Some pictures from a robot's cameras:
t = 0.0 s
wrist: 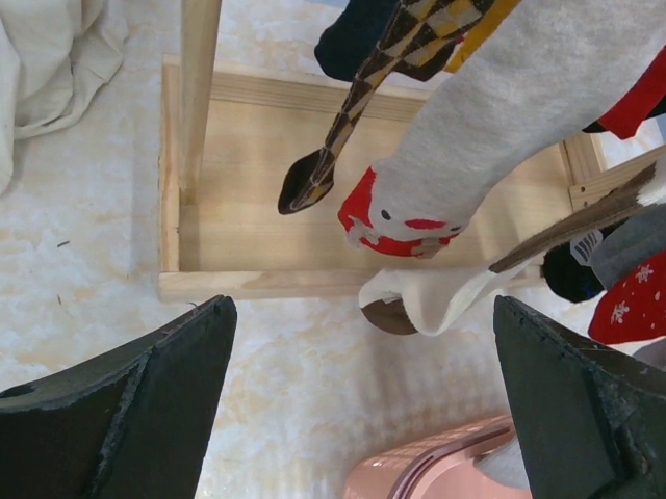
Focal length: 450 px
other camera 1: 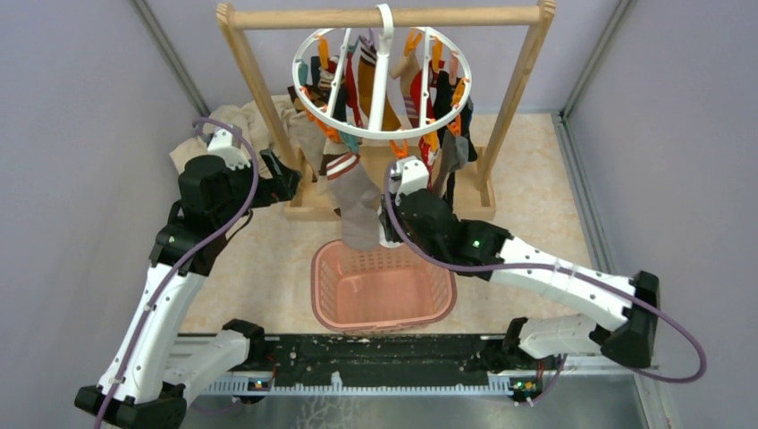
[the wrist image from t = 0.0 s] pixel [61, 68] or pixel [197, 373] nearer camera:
pixel [197, 373]
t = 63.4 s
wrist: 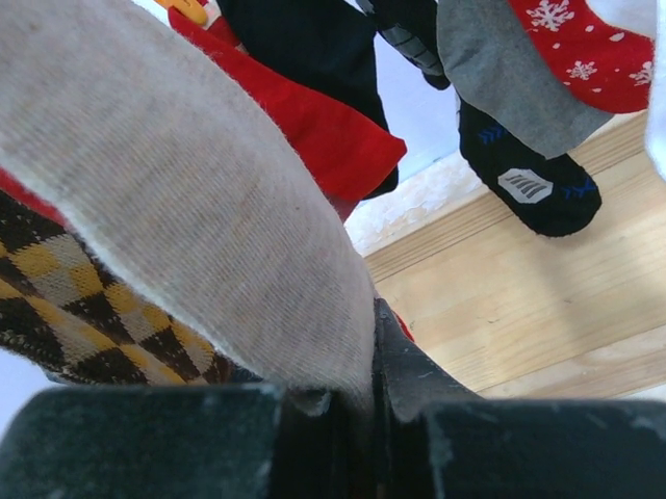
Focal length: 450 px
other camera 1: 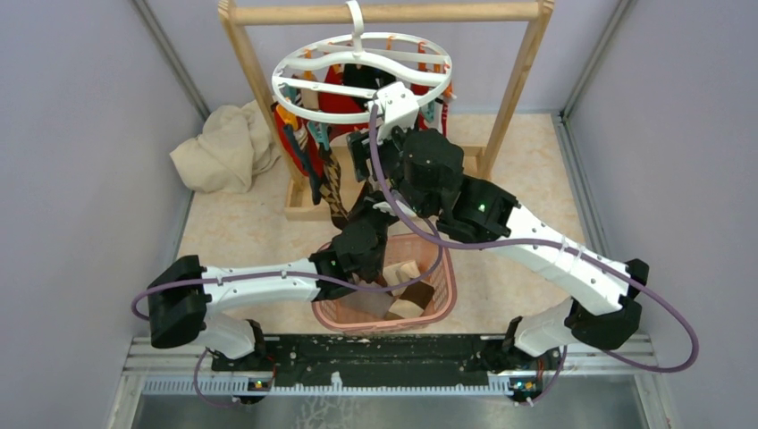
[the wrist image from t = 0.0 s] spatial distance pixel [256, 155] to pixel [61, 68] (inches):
8
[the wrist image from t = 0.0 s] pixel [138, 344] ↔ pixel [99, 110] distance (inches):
17
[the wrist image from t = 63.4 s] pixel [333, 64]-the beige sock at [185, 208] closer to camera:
beige sock at [185, 208]
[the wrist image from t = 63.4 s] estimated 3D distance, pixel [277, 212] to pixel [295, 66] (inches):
11
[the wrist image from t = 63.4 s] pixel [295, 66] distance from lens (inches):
13
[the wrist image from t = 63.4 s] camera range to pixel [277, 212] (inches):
3
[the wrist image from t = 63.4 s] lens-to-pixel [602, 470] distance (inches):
1
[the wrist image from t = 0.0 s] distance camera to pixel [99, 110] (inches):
18
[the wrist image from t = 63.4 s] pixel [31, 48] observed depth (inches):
2
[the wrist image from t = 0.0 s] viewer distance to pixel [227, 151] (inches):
19
